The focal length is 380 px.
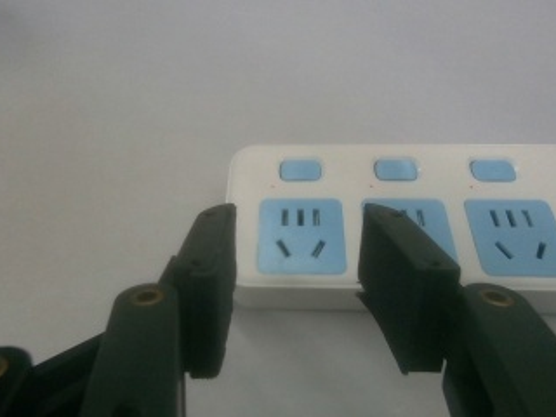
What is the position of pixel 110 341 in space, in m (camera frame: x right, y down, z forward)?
(-0.027, 0.021, 0.059)

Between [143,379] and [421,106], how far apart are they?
0.222 metres

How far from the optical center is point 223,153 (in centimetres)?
21.2

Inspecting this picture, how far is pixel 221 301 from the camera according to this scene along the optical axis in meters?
0.077

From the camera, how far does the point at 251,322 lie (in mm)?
161

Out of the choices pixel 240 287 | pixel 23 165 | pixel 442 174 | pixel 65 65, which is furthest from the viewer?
pixel 65 65

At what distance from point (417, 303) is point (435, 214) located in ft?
0.292

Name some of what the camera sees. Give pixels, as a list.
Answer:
- power strip [419, 226]

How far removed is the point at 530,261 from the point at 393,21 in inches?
8.02

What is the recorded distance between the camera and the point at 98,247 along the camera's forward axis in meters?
0.181

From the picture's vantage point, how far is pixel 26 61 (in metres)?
0.261

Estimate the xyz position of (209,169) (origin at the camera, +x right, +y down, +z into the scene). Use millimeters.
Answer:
(-38, -21, 206)

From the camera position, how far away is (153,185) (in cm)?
20.1

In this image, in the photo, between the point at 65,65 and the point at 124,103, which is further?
the point at 65,65

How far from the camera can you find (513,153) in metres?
0.170

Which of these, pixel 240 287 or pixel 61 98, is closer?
pixel 240 287

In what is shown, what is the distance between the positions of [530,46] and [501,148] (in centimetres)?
13.6

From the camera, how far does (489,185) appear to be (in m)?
0.161
